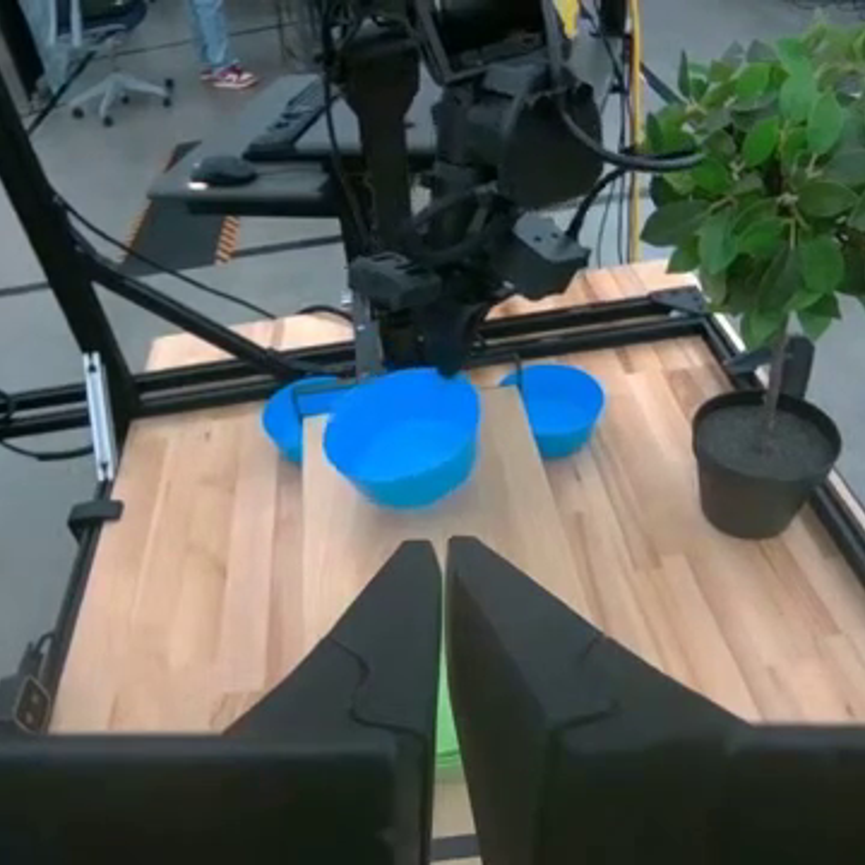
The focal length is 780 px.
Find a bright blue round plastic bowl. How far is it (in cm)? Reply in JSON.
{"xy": [400, 443], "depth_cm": 63.0}
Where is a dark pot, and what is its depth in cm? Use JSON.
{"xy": [755, 488], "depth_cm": 66.3}
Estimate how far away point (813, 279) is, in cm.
47.7
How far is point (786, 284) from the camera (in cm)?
48.2
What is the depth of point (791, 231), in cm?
46.7
